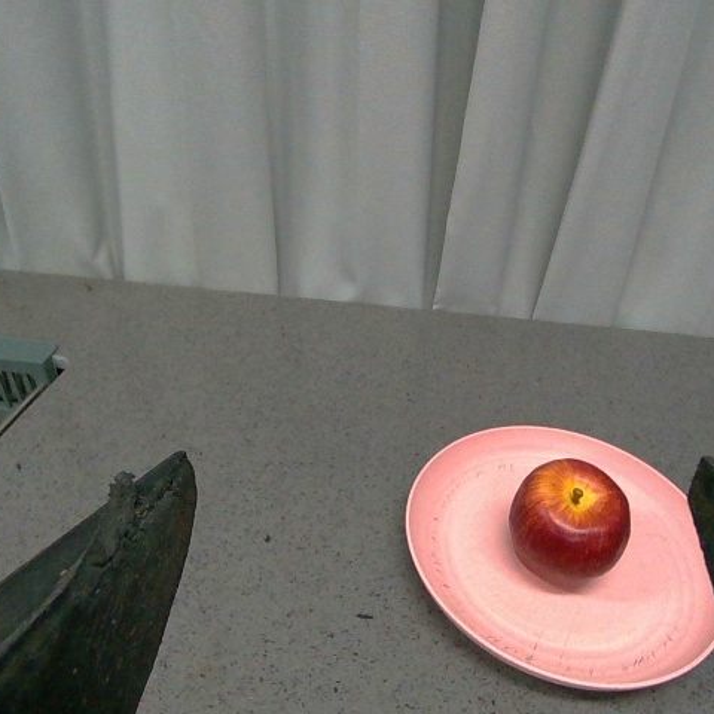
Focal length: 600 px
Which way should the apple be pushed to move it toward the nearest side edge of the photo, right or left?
Right.
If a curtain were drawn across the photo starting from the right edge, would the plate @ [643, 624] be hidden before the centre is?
Yes.
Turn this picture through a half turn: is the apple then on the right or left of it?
Left.
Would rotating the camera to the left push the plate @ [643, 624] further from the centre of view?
Yes.
